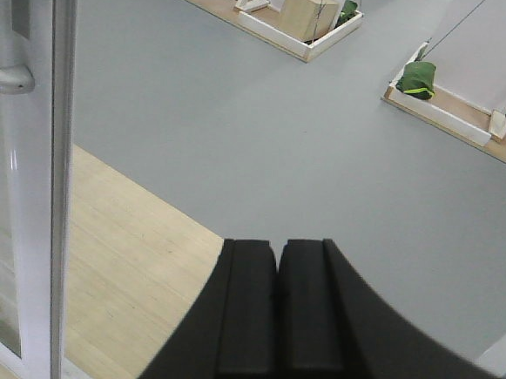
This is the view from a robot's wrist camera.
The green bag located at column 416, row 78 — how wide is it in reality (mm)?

approx. 202 mm

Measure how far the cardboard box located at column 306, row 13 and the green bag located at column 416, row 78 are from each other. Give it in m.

approx. 0.741 m

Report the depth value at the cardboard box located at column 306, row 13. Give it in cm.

approx. 255.6 cm

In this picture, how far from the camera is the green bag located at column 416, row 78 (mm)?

approx. 2481 mm

